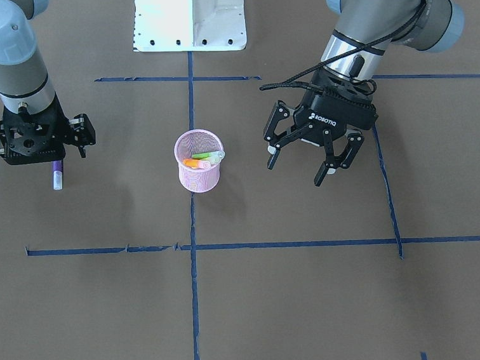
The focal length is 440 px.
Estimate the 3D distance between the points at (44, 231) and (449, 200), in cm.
80.9
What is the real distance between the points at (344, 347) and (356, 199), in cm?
29.0
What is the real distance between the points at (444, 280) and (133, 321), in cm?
57.9
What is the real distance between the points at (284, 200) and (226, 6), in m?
0.517
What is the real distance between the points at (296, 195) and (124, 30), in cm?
57.3
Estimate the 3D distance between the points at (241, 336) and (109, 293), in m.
0.249
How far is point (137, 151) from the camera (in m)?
0.916
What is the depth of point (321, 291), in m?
0.811
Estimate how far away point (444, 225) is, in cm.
87.7
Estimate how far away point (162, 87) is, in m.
0.977
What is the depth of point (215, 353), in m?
0.755
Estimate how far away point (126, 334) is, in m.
0.765
